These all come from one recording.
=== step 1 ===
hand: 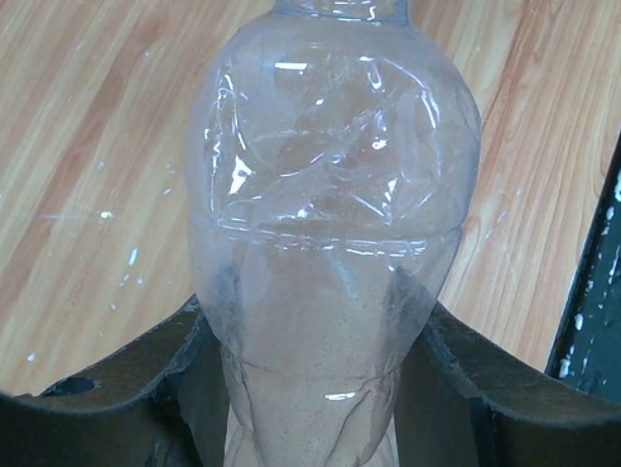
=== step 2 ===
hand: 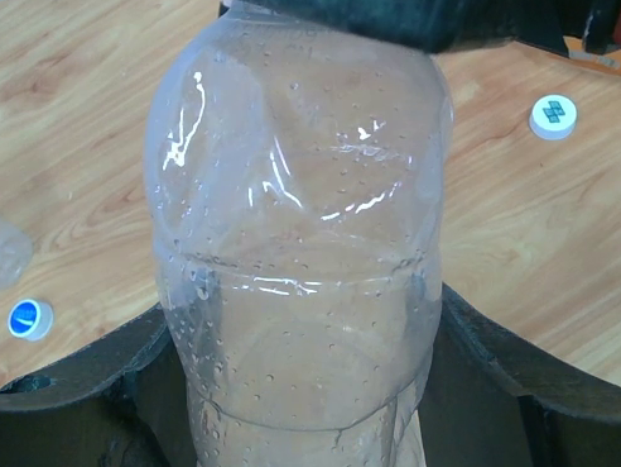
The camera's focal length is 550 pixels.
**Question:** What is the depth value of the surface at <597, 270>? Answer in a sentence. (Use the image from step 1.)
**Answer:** The camera is separated from the surface at <597, 270> by 27 cm.

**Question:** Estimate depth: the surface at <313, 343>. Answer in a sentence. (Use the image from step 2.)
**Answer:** The depth of the surface at <313, 343> is 8 cm.

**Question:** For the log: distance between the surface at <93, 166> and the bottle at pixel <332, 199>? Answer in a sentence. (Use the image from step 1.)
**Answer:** Taking depth into account, the surface at <93, 166> and the bottle at pixel <332, 199> are 24 cm apart.

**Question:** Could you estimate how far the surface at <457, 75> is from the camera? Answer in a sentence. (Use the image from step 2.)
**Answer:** Measured from the camera, the surface at <457, 75> is 41 cm away.

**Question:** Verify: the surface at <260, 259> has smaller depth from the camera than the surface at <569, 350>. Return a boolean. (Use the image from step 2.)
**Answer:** true

